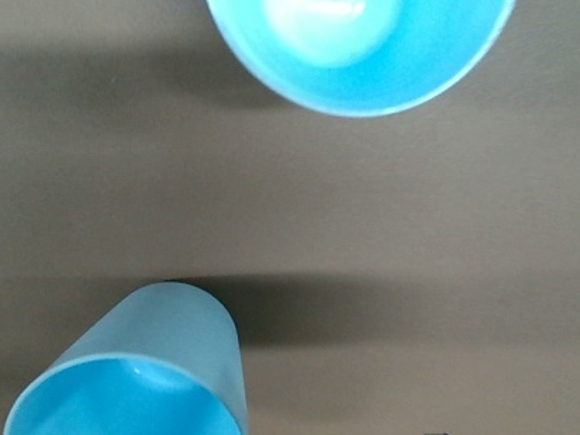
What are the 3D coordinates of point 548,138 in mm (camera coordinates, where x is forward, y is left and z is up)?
(228, -108, 33)

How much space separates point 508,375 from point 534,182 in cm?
9.5

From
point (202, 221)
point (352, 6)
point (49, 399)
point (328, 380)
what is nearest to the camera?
point (49, 399)

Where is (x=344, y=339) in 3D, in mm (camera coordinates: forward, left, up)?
(251, -25, -57)

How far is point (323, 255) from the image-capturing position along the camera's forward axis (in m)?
0.240

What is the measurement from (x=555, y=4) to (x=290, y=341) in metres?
0.179

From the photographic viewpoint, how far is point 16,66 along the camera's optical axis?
21.8cm

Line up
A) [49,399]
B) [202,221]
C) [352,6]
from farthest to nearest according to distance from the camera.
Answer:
[202,221], [352,6], [49,399]

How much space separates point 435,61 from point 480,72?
0.075 metres

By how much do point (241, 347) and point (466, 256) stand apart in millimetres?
111

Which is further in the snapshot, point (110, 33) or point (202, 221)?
point (202, 221)

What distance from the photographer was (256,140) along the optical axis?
0.743 ft

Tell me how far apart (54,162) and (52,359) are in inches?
3.67

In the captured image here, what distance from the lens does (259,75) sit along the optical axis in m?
0.136

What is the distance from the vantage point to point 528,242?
239 mm

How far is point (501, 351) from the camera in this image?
253 mm

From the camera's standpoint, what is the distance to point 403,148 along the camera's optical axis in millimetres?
228

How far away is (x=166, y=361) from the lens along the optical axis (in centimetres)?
16.5

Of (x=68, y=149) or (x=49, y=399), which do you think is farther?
(x=68, y=149)

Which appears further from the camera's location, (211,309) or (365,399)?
(365,399)

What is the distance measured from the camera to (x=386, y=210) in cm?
23.5

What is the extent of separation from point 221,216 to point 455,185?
101mm

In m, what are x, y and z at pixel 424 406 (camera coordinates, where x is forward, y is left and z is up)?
(0.261, -0.066, -0.092)
